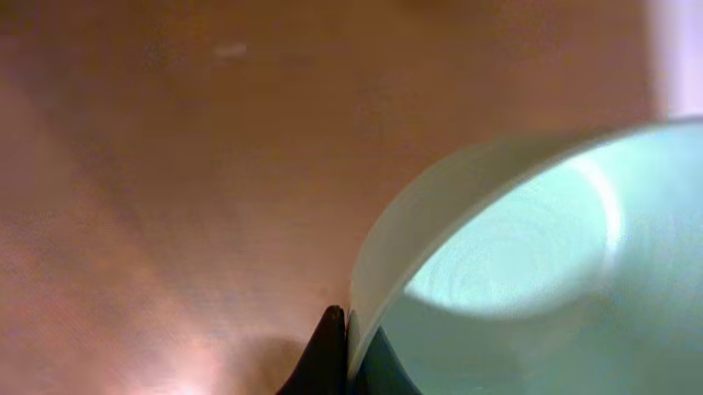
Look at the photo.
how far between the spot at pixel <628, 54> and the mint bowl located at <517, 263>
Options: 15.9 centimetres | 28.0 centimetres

28.0 centimetres

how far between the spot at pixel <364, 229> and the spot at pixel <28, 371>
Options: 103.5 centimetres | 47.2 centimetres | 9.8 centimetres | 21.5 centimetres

21.5 centimetres

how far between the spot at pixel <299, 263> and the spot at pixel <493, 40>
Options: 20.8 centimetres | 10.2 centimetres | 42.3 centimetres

20.8 centimetres

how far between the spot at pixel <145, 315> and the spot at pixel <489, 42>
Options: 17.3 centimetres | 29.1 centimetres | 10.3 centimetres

29.1 centimetres

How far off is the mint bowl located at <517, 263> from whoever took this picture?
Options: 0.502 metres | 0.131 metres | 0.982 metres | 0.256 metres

0.131 metres

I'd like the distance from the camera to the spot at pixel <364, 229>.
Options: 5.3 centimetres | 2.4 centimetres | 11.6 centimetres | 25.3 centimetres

25.3 centimetres

